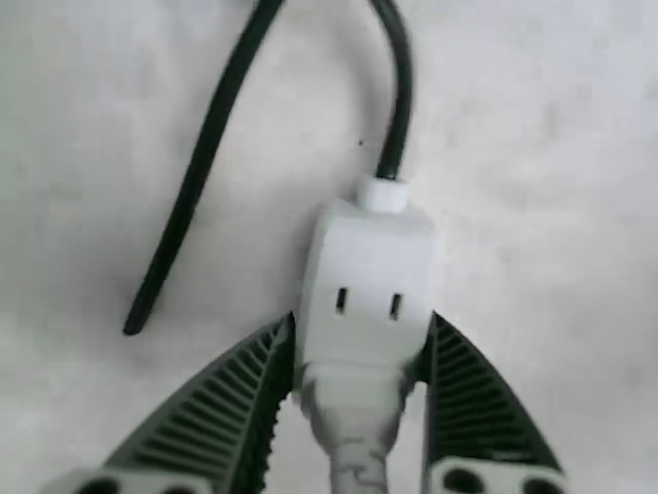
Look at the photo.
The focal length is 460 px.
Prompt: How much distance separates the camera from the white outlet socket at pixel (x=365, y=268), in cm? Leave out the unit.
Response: 9.9

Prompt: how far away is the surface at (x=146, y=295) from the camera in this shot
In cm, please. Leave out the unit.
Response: 12.0

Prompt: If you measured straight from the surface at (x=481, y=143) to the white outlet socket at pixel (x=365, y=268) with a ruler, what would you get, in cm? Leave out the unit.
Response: 4.0

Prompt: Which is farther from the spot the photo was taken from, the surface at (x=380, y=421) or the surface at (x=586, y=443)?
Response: surface at (x=586, y=443)

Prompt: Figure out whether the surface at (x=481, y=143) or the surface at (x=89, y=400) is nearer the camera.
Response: surface at (x=481, y=143)

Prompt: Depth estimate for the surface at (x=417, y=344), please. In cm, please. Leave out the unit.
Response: 10.2

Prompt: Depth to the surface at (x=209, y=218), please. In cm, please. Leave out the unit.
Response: 11.4

